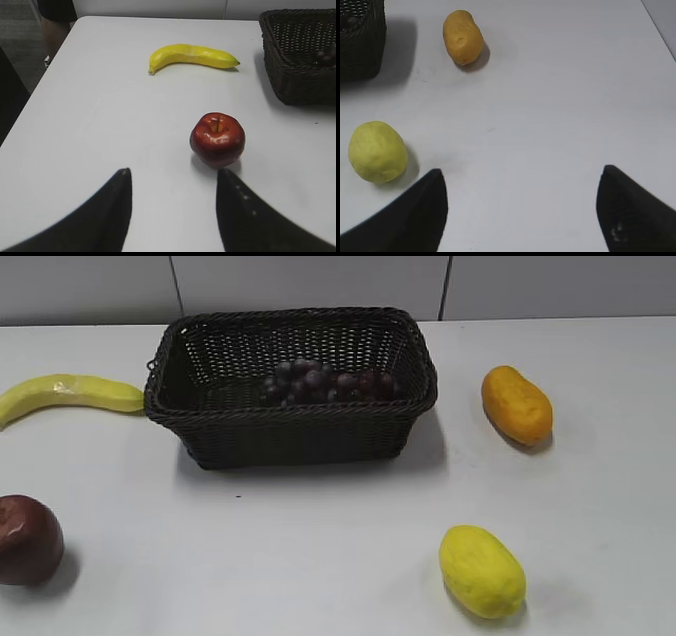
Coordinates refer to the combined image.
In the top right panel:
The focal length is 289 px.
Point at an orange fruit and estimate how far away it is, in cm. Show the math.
Pixel: (463, 37)
Edges: (445, 43), (480, 31)
Apparent size = √((480 − 445)² + (43 − 31)²) = 37 px
Real size ≈ 5.4 cm
Depth = focal length × real size / apparent size = 289 × 5.4 / 37 = 42.2 cm
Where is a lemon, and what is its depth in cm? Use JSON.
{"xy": [377, 151], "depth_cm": 31.2}
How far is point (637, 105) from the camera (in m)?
0.391
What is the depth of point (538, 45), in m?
0.475
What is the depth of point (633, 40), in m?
0.464
